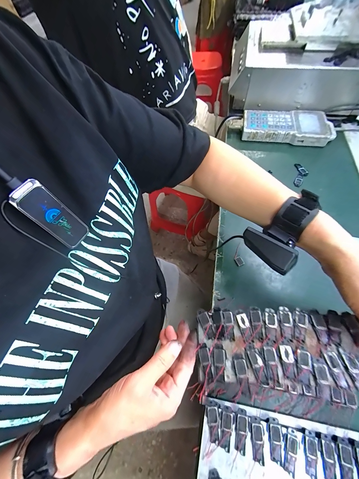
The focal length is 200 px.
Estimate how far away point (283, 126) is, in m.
0.483
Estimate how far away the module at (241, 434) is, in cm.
23.3
